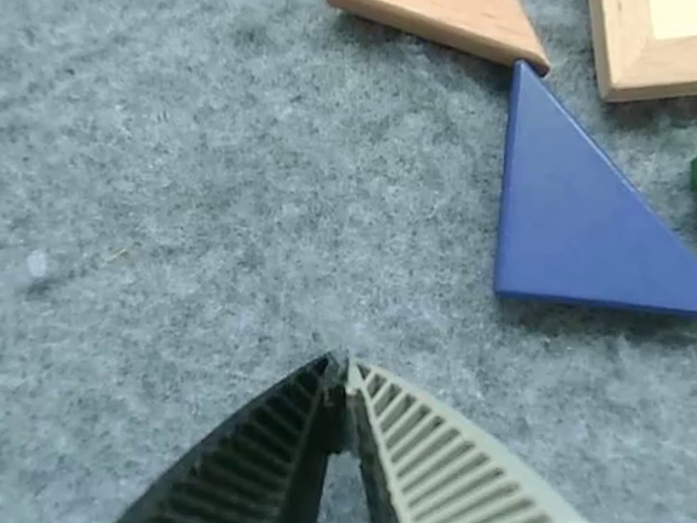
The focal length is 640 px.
Prompt: Camera distance of pixel [192, 489]? Use cm. Roughly is fine. Reply in plain English.
Response: The z-distance from the camera to pixel [192, 489] is 9 centimetres.

Prompt: Is pixel [432, 505] in front of pixel [518, 134], as seen from the camera?
Response: yes

Prompt: For this image, determine the depth of the blue-violet triangle at pixel [575, 225]. Use cm. Roughly is fine. Reply in plain English.
Response: The camera sees the blue-violet triangle at pixel [575, 225] at a depth of 12 centimetres.

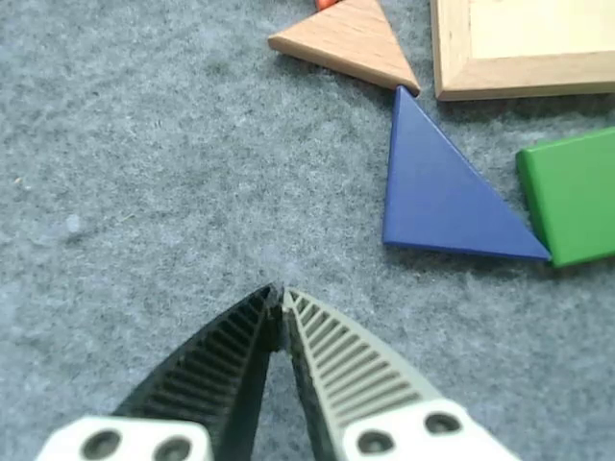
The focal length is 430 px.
Prompt: Camera distance of the dark blue triangle at pixel [432, 192]? Use cm. Roughly is fine. Reply in plain English.
Response: The z-distance from the camera to the dark blue triangle at pixel [432, 192] is 12 centimetres.

Prompt: For this image, determine the depth of pixel [197, 199]. Use cm. Roughly is fine. Reply in plain English.
Response: The camera sees pixel [197, 199] at a depth of 14 centimetres.

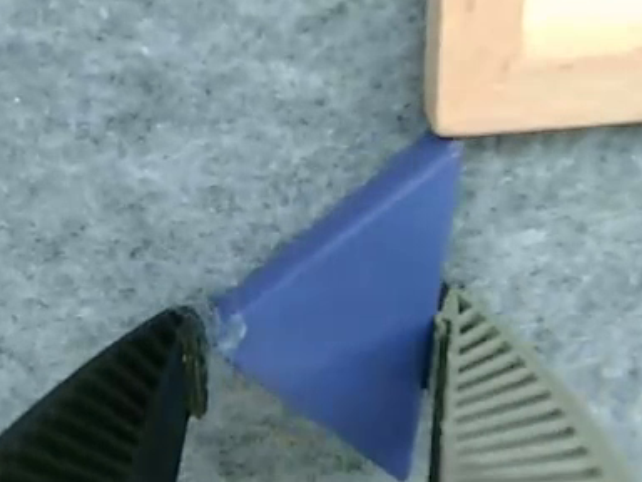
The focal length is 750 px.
Prompt: Camera distance of the dark blue triangle at pixel [355, 292]? Use cm. Roughly is fine. Reply in plain English.
Response: The z-distance from the camera to the dark blue triangle at pixel [355, 292] is 11 centimetres.

Prompt: For this image, determine the depth of pixel [599, 166]. Use cm. Roughly is fine. Reply in plain English.
Response: The camera sees pixel [599, 166] at a depth of 11 centimetres.

